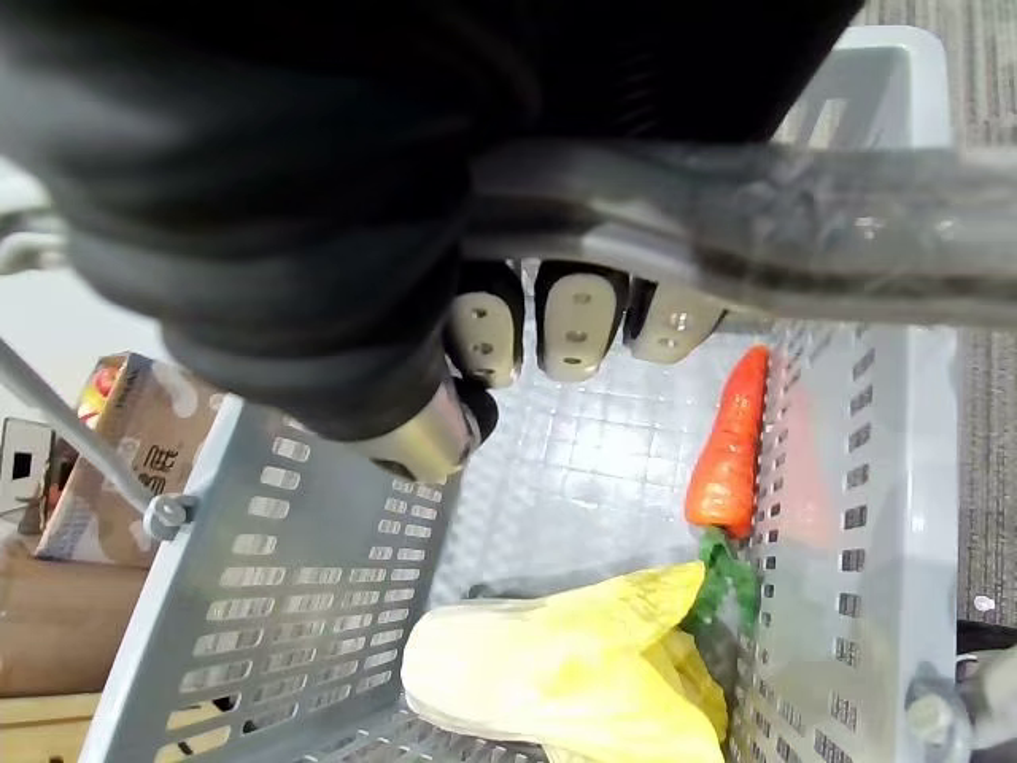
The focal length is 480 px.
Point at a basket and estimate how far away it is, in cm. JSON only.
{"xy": [280, 604], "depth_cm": 24.5}
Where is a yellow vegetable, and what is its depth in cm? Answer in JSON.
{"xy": [595, 660], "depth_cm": 24.4}
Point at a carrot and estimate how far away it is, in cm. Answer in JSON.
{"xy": [722, 485], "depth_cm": 29.4}
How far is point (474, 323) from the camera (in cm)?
9.3
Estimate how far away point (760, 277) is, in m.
0.056
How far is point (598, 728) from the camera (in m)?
0.238
